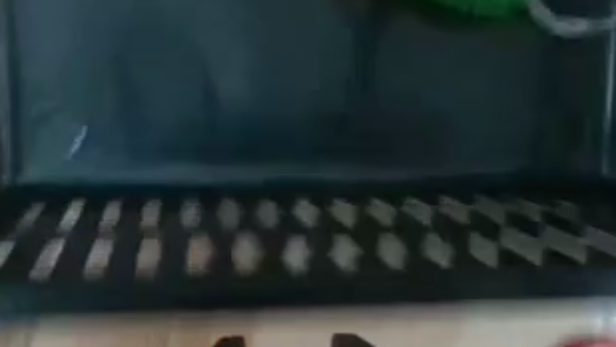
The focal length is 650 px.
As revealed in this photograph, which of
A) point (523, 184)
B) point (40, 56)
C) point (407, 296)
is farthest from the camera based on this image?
point (523, 184)

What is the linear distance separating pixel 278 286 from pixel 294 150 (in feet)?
0.161

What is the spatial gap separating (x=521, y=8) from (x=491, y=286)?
2.78 inches

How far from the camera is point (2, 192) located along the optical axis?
12.0 cm

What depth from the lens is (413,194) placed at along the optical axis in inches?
5.34

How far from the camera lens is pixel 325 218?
11.7cm

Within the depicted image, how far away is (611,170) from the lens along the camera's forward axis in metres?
0.146

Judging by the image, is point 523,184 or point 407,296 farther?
point 523,184

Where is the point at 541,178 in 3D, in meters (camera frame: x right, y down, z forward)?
(0.049, 0.002, 0.143)

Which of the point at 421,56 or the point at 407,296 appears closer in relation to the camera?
the point at 407,296

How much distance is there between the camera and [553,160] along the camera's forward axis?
0.468 ft

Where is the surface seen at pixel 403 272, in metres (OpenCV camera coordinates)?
(0.013, 0.014, 0.090)

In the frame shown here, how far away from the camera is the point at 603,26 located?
14.4 cm

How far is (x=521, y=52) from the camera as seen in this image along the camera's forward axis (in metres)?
0.140

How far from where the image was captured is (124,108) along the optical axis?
12.5cm

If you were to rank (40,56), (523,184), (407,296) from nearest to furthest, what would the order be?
(407,296) < (40,56) < (523,184)

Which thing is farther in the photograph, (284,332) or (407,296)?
(284,332)

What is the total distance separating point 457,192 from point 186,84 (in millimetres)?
59

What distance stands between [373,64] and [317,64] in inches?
0.44

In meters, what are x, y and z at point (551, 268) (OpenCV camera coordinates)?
(0.033, 0.013, 0.092)

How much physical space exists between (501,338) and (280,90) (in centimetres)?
7.2

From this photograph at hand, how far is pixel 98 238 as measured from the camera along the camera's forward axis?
101 millimetres
